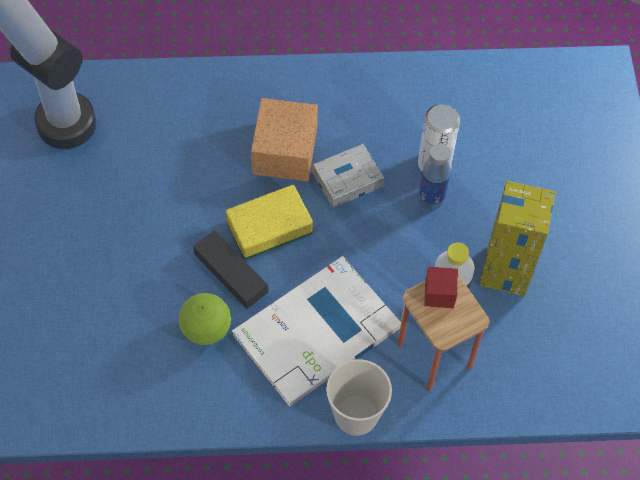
Q1. Would the box at [348, 175] be more than 1 m from the camera in this shot?
A1. Yes

Q2. Give me the depth of pixel [554, 243].
A2. Around 1.90 m.

Q3. What is the distance between the bottle at [435, 177] and the cup at [358, 395], measured point to point?
A3. Roughly 0.35 m.

Q4. Tell me how far into the scene the cup at [358, 395] sits, measured from the camera.
A4. About 1.77 m.

Q5. Say the depth of the bottle at [435, 177].
A5. Its depth is about 1.84 m.

Q6. How far would I have to move to get from the box at [348, 175] to pixel [27, 53] in a straight line?
A6. I get 0.52 m.

Q7. depth from camera for pixel [314, 289]
A7. Somewhere near 1.84 m.

